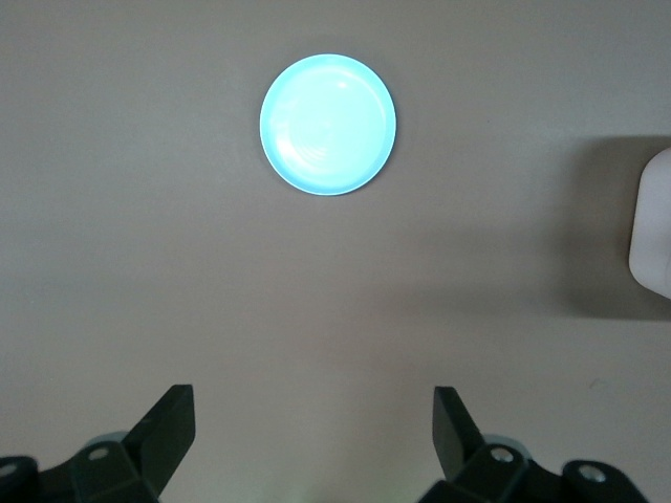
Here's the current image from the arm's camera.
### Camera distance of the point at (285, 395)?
64.0cm.

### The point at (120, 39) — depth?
56.4cm.

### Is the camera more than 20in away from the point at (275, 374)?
Yes.

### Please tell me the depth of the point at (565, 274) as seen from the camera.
58.1cm.

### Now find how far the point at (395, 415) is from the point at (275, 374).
19.9cm.

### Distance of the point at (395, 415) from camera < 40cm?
No.

